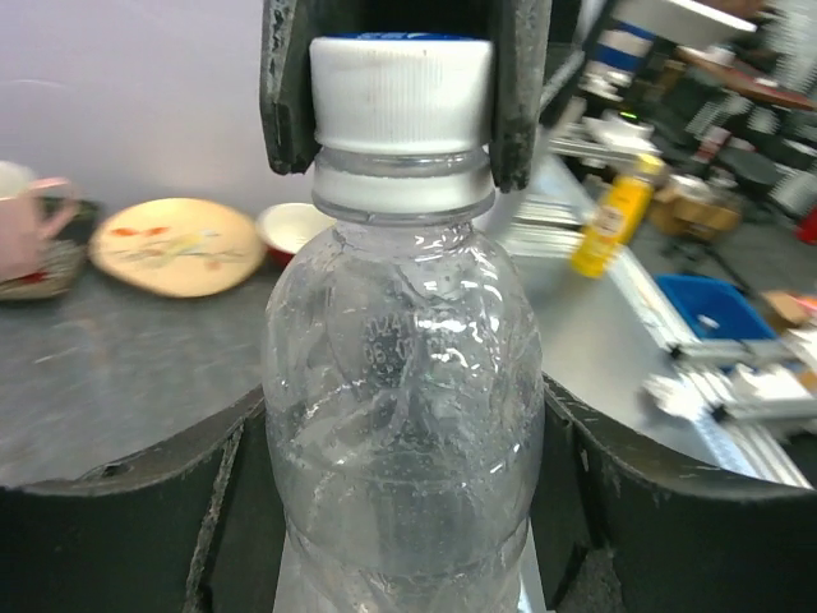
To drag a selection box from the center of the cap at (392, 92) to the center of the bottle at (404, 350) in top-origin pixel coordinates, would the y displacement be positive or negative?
positive

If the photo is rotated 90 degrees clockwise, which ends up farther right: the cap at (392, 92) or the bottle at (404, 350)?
the cap

